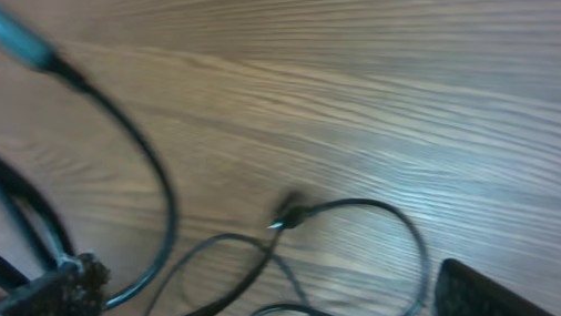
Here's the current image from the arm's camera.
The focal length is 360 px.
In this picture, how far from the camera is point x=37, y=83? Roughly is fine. About 535 mm from the camera.
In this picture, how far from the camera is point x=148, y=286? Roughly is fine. About 373 mm from the camera.
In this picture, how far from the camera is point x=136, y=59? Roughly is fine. About 460 mm from the camera.
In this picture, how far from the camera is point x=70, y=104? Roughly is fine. About 490 mm from the camera.
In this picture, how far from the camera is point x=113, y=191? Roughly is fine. About 422 mm from the camera.
